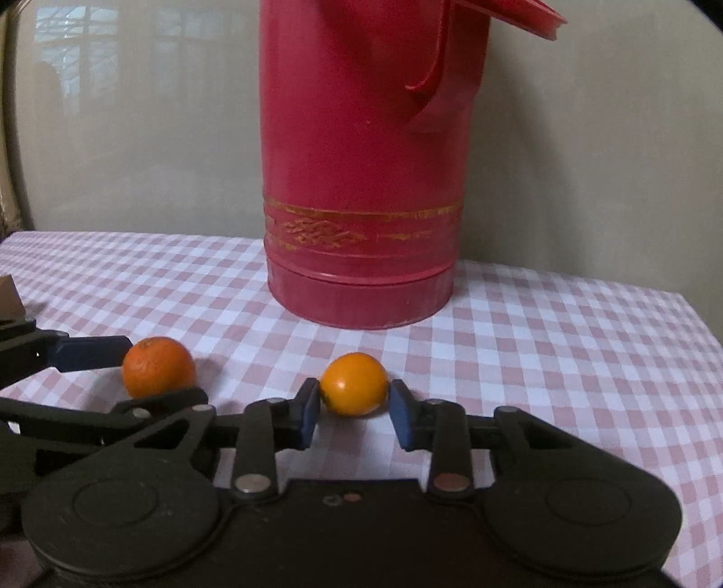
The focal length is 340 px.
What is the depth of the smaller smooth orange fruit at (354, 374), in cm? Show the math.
True size: about 2.8 cm
Endpoints: (354, 352), (354, 416)
Size in pixels = 416 - 352 = 64 px
Depth = focal length * true size / size in pixels = 340 * 2.8 / 64 = 14.9 cm
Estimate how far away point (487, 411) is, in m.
0.165
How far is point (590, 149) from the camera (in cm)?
24.6
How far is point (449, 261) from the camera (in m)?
0.229
